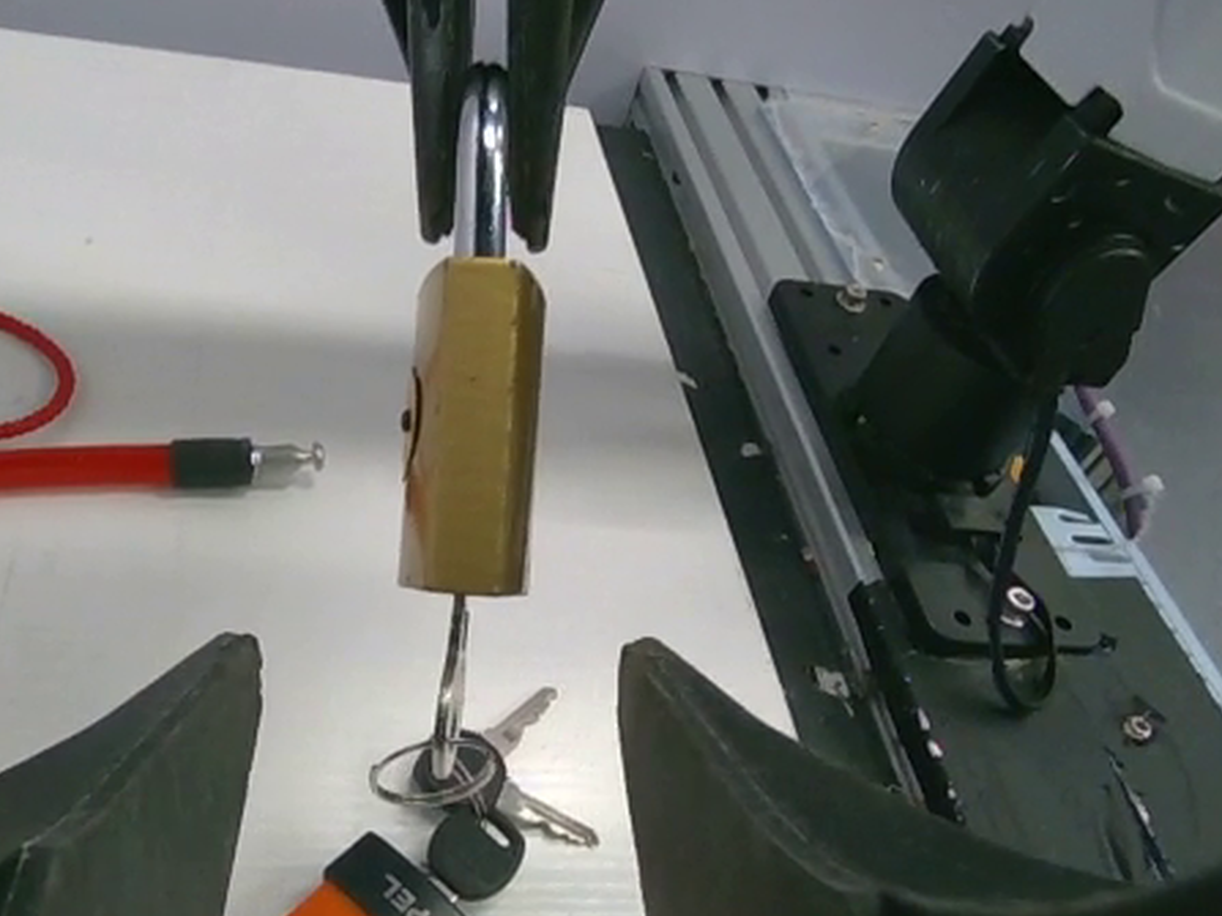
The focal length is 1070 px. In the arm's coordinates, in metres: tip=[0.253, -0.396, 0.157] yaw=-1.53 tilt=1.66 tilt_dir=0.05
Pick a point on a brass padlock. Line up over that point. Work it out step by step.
Brass padlock: at (482, 304)
Going straight down, the gripper lands at: (432, 658)
Gap right in the picture ~ -0.003 m
Gap up in the picture ~ 0.011 m
Picture right, in the arm's axes = (cos(yaw), sin(yaw)) = (cos(-1.53), sin(-1.53)) = (0.041, -0.999)
Picture up, in the arm's axes = (-sin(yaw), cos(yaw)) = (0.999, 0.041)
Move = gap right * picture right + gap up * picture up = -0.003 * (0.041, -0.999) + 0.011 * (0.999, 0.041) = (0.011, 0.003) m
Goal = tip + move = (0.253, -0.396) + (0.011, 0.003) = (0.264, -0.393) m
Length of the move = sqrt(0.011**2 + 0.003**2) = 0.011 m
Already lined up (within 0.02 m)? 0.011 < 0.02, so yes
